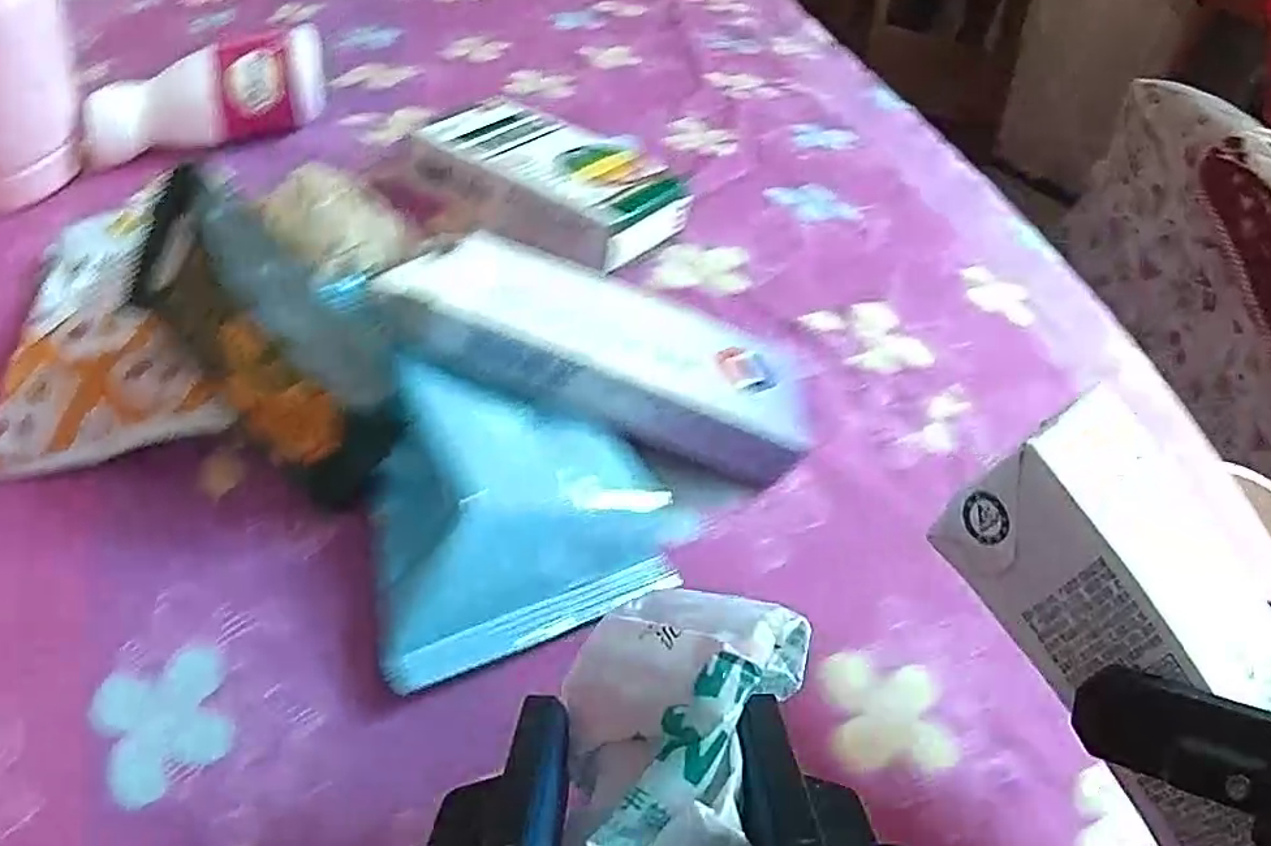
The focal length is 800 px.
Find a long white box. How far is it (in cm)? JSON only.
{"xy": [589, 349], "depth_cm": 20.2}
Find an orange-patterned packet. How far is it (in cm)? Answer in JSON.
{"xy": [81, 363], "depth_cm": 18.7}
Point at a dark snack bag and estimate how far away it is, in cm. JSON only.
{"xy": [250, 349], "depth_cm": 16.8}
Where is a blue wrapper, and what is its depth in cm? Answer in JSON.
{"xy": [500, 532], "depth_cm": 18.0}
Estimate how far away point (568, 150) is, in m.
0.29
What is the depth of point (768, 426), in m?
0.22
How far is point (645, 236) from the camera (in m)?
0.28
